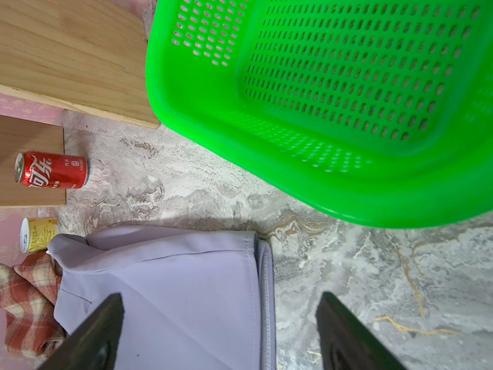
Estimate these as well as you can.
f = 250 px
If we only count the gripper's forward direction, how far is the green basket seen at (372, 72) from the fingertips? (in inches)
5.6 inches in the pointing direction.
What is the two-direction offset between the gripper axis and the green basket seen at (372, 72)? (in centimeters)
In the end effector's frame, pointing the fingers straight at the green basket seen at (372, 72) calls for a shift of 11.8 centimeters to the right and 6.0 centimeters up.
